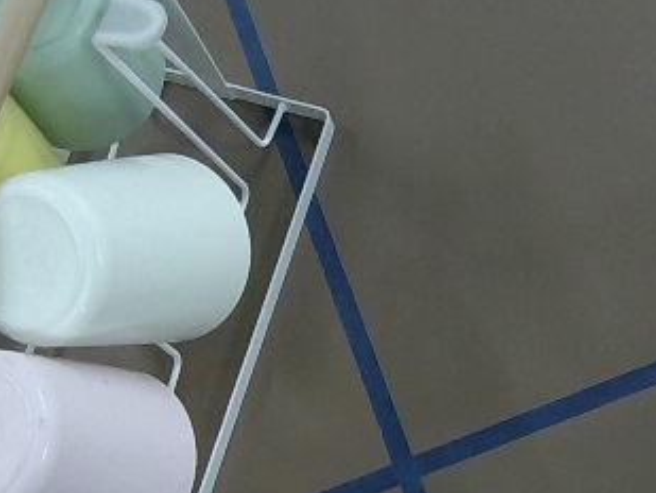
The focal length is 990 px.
point [274, 171] depth estimate - 50.2 centimetres
point [374, 90] z distance from camera - 50.5 centimetres
true distance point [274, 171] to point [374, 90] - 6.5 centimetres
point [514, 45] observed depth - 49.7 centimetres
point [323, 273] depth from viewpoint - 48.3 centimetres
point [557, 317] distance from viewpoint - 45.5 centimetres
point [357, 281] distance from lens - 47.8 centimetres
